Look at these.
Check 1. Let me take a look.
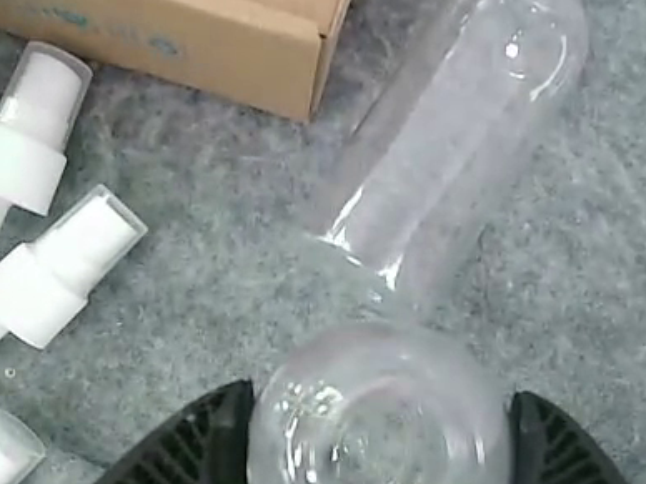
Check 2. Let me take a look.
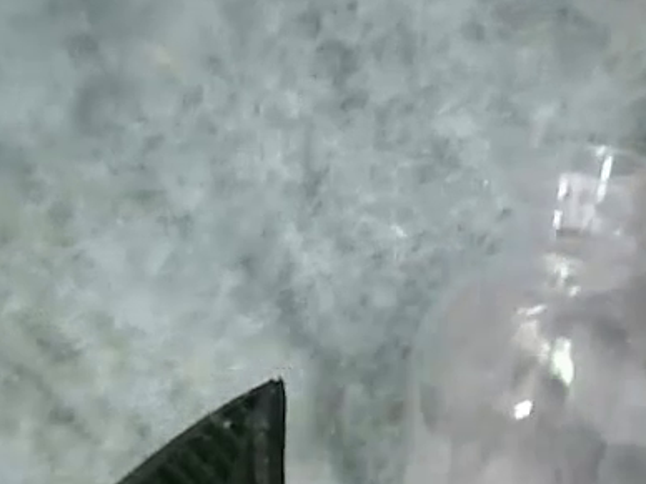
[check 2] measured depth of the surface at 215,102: 12 cm.
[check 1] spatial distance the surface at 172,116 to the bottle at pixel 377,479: 14 cm.
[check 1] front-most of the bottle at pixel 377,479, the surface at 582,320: The bottle at pixel 377,479.
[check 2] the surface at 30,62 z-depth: 12 cm.
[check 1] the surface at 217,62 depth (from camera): 20 cm.
